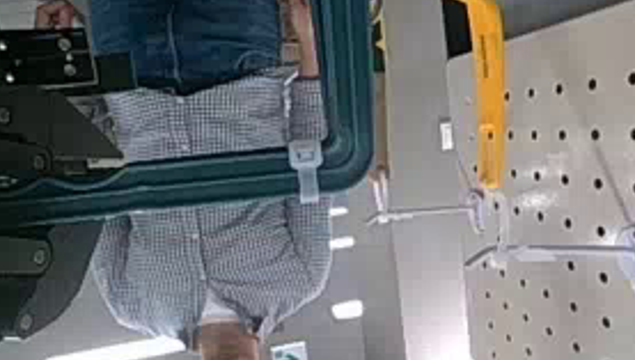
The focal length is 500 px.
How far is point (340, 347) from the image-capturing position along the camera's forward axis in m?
3.406

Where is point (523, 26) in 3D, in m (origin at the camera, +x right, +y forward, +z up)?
(0.160, 0.386, 0.119)

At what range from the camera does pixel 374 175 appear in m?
0.418

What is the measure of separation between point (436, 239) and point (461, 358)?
0.640 meters

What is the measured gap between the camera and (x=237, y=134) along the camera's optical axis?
0.910 metres

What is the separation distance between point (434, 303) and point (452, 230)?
365 millimetres

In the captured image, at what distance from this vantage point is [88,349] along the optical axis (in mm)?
3775

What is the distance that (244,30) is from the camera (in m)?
0.959

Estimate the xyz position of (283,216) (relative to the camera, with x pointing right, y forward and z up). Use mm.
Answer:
(-68, 976, -72)

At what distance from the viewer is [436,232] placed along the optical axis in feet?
7.621

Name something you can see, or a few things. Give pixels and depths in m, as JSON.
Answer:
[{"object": "checked shirt", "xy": [214, 235], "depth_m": 0.938}, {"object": "handle", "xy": [489, 81], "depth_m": 0.238}]

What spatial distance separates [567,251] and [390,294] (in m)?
2.279

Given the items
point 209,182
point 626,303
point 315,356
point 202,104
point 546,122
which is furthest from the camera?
point 315,356

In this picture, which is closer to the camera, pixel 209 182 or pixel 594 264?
pixel 209 182

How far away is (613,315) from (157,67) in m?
0.871

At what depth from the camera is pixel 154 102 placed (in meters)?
0.898

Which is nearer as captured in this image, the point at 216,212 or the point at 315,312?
the point at 216,212

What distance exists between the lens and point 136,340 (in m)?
3.844
